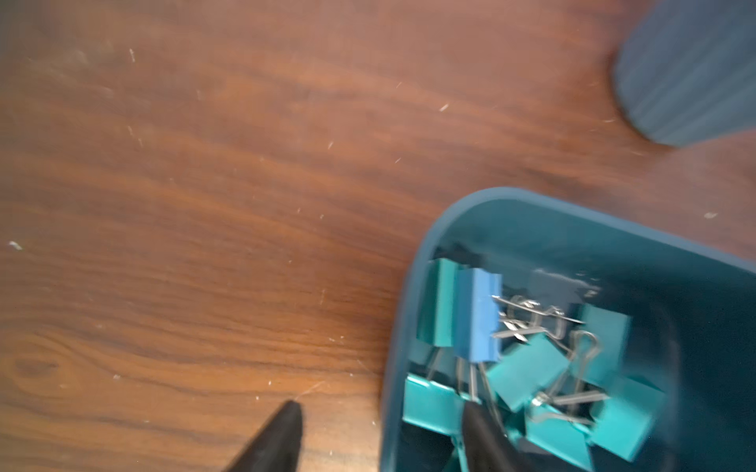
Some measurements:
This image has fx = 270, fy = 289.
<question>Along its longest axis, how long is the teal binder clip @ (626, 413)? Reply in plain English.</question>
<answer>At full length, the teal binder clip @ (626, 413) measures close to 4.7 cm.</answer>
